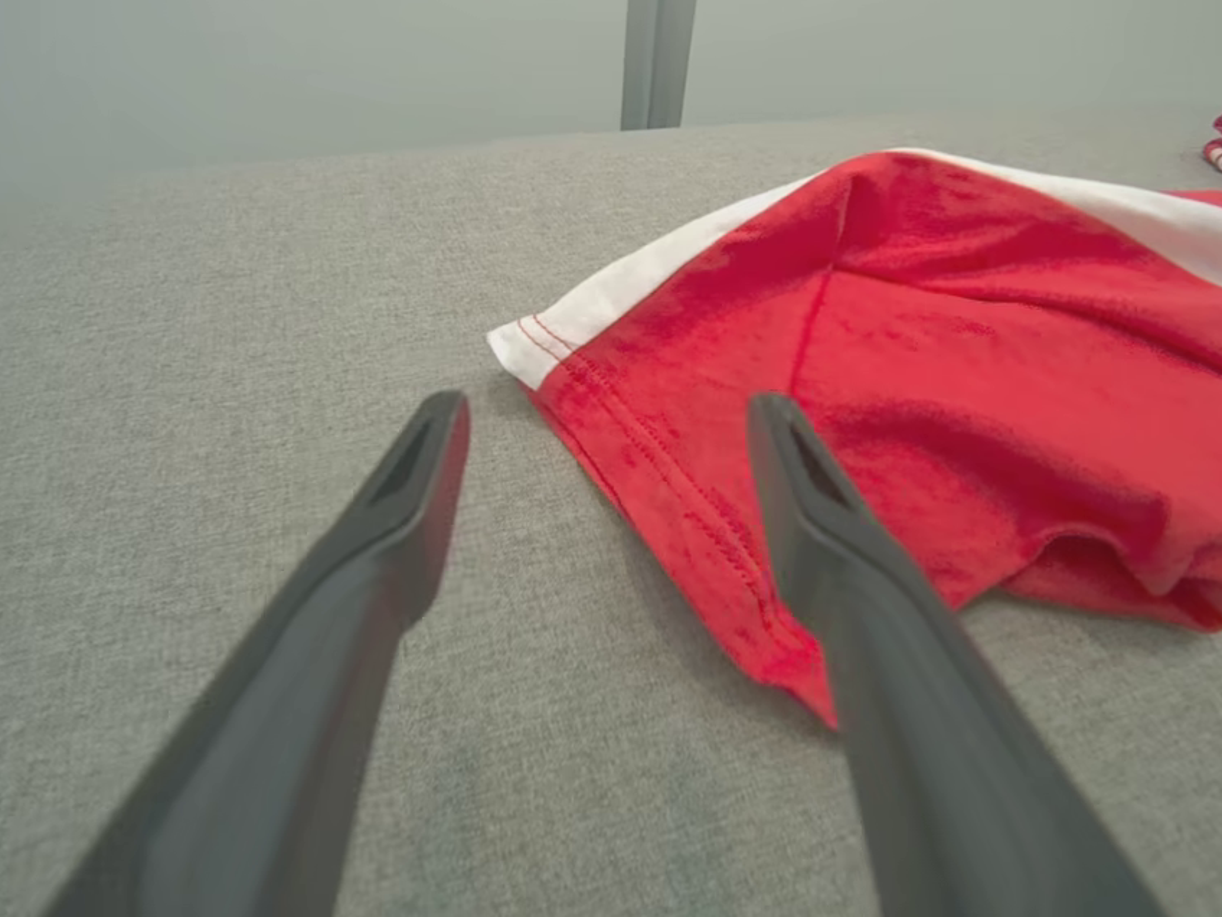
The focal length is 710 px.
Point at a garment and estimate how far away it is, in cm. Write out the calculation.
Location: (1041, 338)
Edge pixels: (876, 152), (983, 591)
Size in pixels = √((983 - 876)² + (591 - 152)²) = 452 px
Actual size ≈ 11.6 cm
Depth = focal length × actual size / size in pixels = 710 × 11.6 / 452 = 18.2 cm
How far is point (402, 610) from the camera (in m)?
0.079
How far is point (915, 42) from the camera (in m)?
0.795
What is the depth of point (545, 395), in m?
0.216
